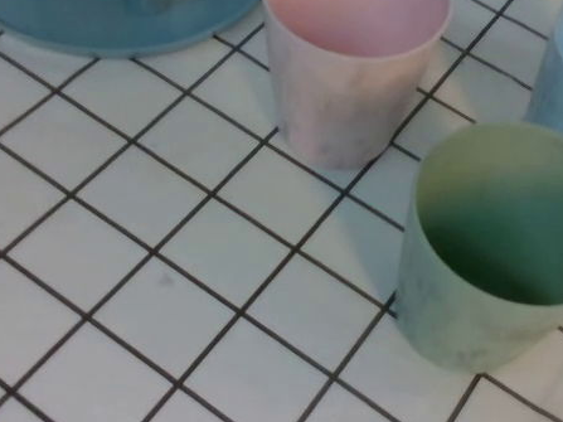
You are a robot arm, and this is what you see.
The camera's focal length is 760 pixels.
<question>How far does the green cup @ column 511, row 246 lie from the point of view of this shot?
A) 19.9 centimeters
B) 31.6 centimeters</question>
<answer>B</answer>
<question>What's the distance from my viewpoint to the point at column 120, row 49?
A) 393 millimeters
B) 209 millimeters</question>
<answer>A</answer>
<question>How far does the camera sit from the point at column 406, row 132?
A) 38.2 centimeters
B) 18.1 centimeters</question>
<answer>A</answer>
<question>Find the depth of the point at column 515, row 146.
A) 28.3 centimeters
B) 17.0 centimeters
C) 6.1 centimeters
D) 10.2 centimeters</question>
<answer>A</answer>
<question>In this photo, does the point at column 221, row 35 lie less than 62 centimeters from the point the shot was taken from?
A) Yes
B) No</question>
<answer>A</answer>
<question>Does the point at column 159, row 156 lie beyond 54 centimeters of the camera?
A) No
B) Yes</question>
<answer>A</answer>
